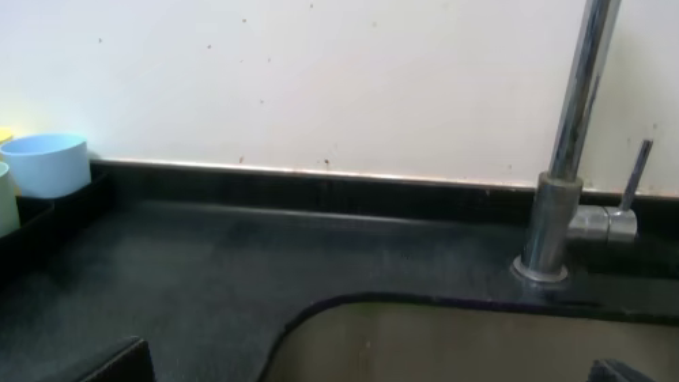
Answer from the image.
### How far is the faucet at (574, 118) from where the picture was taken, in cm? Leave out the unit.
34.1

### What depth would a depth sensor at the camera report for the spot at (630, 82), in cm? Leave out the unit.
42.5

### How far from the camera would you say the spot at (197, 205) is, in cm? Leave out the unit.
52.5

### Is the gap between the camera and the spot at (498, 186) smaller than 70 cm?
yes

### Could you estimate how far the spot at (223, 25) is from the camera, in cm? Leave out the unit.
46.1

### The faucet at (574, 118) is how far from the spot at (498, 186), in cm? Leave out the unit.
13.5

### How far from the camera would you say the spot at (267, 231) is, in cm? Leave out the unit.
47.5

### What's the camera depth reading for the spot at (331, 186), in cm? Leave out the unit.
49.1

